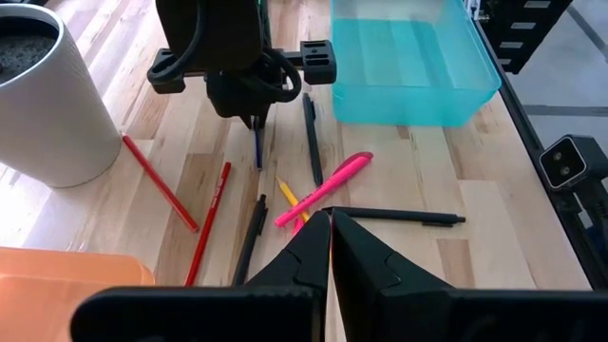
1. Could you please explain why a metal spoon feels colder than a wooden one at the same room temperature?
Metal conducts heat away from your hand faster than wood does.
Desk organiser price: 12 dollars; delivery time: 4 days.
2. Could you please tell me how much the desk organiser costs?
The desk organiser costs 12 dollars.
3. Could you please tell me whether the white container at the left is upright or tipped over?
Upright
4. Should the arm shift up or down, in the image from its camera, to be aimed at the white pot located at (43, 100)? Reply in plain English.
Go up to aim at the white pot located at (43, 100).
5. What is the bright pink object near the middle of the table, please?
A pink marker or highlighter
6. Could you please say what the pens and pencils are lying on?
They are lying on a wooden tabletop.
